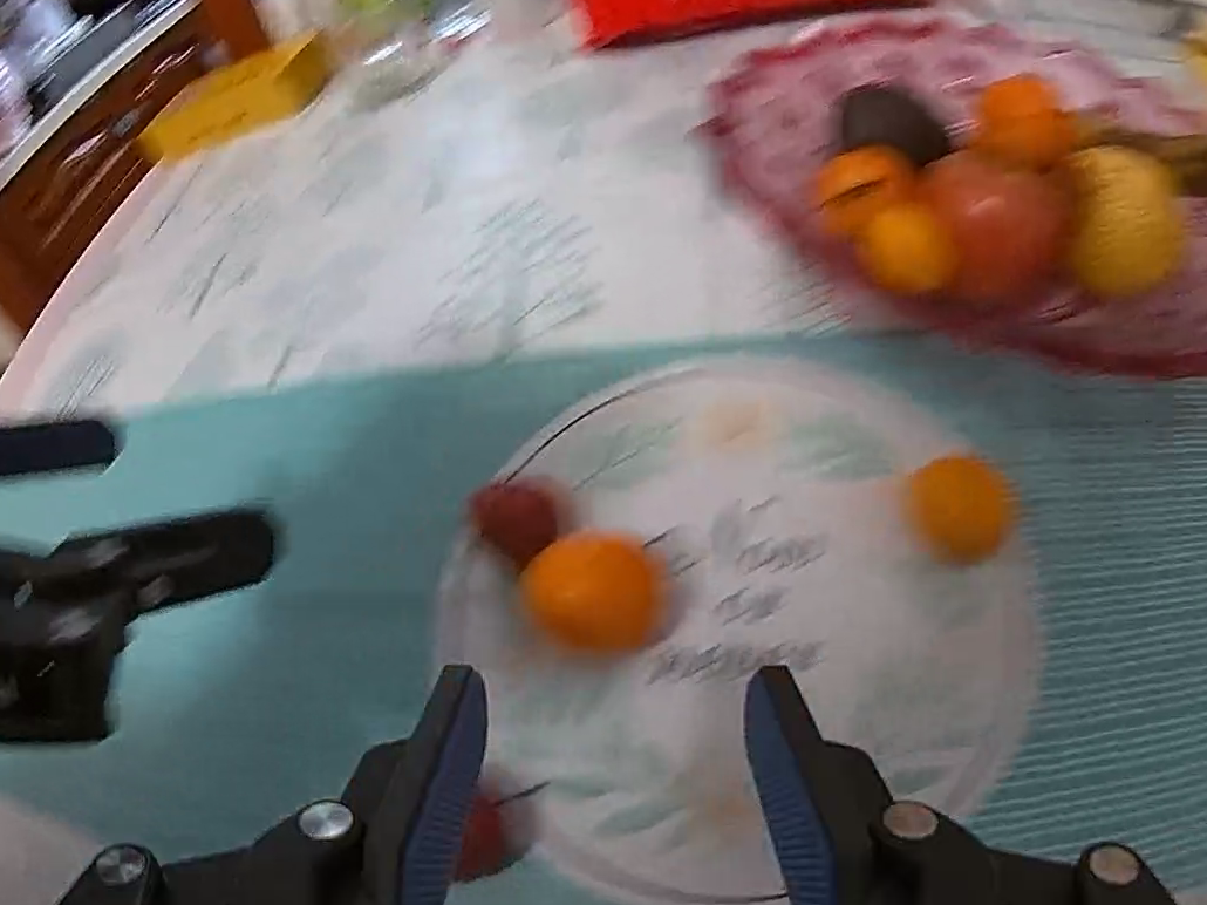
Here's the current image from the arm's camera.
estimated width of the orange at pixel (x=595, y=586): 4.3 centimetres
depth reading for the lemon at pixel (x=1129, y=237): 21.8 centimetres
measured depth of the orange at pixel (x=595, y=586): 20.6 centimetres
